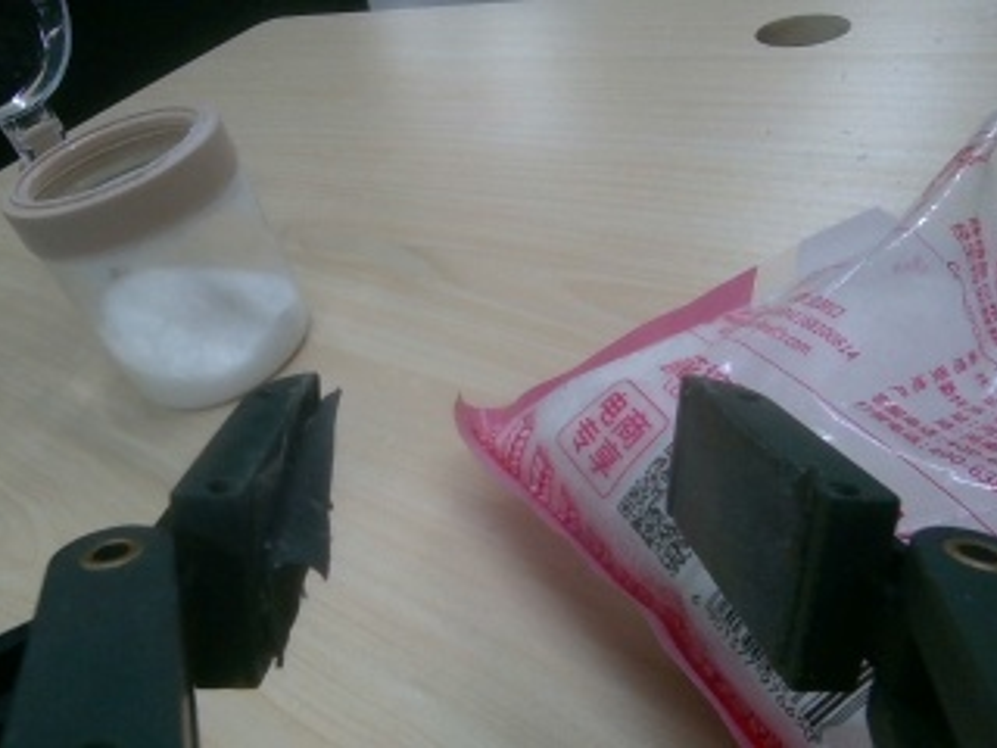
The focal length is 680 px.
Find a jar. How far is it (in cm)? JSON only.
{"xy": [132, 207], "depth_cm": 20.9}
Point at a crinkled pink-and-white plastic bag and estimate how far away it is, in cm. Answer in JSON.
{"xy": [920, 350], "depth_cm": 13.7}
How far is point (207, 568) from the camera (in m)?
0.069
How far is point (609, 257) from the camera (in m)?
0.276
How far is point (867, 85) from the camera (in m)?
0.325
